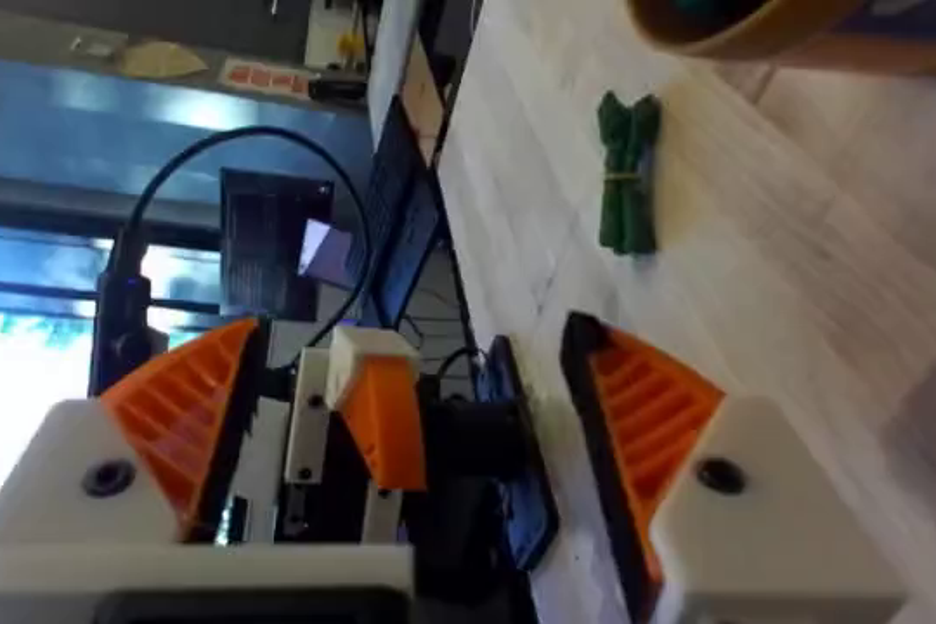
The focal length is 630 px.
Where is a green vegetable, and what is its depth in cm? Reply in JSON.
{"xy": [626, 148], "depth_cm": 38.5}
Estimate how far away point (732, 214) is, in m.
0.311
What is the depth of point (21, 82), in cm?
301.6
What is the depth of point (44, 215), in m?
3.452
